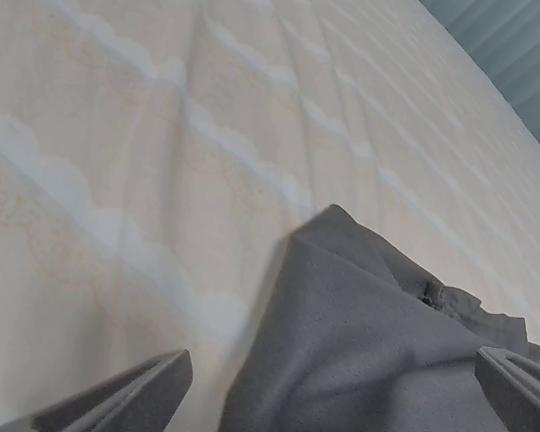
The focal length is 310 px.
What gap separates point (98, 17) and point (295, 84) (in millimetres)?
133

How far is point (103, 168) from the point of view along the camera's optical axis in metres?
0.120

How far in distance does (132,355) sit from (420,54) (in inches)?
22.54

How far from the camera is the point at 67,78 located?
0.126 m

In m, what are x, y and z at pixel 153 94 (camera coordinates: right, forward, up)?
(-0.059, 0.146, 0.059)

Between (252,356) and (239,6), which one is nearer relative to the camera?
(252,356)

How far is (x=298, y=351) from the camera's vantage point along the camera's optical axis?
11.8 cm

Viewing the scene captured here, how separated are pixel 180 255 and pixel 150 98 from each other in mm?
78

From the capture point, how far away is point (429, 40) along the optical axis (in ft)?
1.955

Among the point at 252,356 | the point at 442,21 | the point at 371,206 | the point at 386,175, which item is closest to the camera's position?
the point at 252,356

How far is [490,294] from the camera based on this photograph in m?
0.228

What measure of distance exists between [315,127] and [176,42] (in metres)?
0.102

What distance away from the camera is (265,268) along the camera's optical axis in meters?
0.139

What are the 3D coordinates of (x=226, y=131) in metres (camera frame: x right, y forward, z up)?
(-0.024, 0.161, 0.043)

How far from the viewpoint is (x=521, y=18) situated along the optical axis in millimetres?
956

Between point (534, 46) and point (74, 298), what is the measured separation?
1.782 meters

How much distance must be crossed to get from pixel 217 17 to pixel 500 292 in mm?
340

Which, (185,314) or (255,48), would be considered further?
(255,48)

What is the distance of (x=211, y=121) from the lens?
0.159 metres

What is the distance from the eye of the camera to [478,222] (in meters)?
0.277

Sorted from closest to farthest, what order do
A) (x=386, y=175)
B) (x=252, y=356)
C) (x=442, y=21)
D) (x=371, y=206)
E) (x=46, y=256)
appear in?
1. (x=46, y=256)
2. (x=252, y=356)
3. (x=371, y=206)
4. (x=386, y=175)
5. (x=442, y=21)

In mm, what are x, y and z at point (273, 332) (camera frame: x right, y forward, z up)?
(0, 122, -47)

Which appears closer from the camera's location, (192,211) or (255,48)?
(192,211)
